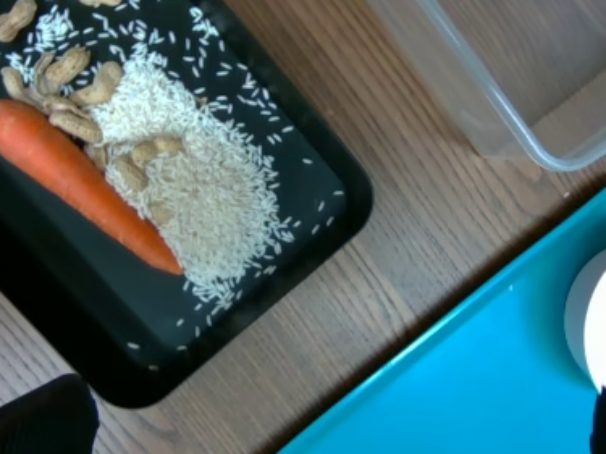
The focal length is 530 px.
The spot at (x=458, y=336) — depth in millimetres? 327
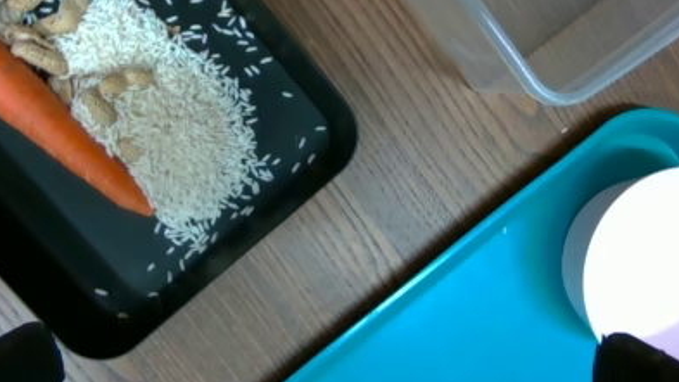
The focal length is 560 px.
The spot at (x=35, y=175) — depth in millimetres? 304
